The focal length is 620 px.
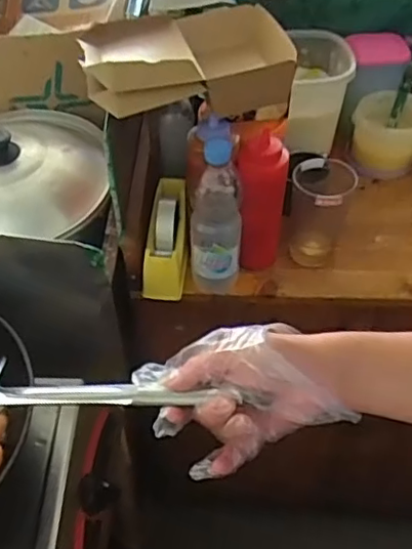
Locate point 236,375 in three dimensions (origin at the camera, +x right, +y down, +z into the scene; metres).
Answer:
(0.021, 0.076, 0.470)

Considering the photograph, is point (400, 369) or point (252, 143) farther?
point (252, 143)

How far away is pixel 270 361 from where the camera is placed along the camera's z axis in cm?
45.1

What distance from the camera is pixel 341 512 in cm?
140.0

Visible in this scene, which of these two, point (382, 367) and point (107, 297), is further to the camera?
point (107, 297)

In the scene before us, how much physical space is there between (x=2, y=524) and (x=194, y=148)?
20.49 inches

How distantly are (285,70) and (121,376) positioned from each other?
474 millimetres

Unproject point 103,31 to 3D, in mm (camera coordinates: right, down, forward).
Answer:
(-140, -326, 818)

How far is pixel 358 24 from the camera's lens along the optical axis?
3.514ft

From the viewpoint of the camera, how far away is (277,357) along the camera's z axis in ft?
1.471

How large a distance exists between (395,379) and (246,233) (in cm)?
58.6

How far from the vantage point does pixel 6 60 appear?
952 mm

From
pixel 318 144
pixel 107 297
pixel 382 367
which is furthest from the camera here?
pixel 318 144

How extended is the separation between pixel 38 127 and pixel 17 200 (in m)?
0.156

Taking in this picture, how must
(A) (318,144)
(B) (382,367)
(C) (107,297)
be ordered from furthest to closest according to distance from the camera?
(A) (318,144) → (C) (107,297) → (B) (382,367)

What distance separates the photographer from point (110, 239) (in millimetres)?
874

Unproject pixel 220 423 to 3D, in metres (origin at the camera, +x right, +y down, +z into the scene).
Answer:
(0.009, 0.112, 0.469)

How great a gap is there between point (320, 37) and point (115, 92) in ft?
1.532

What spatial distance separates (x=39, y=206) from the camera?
0.865 meters

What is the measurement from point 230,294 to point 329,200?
190 mm

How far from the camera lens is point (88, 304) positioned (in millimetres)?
798

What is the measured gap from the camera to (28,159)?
2.908ft

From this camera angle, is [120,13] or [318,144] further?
[318,144]
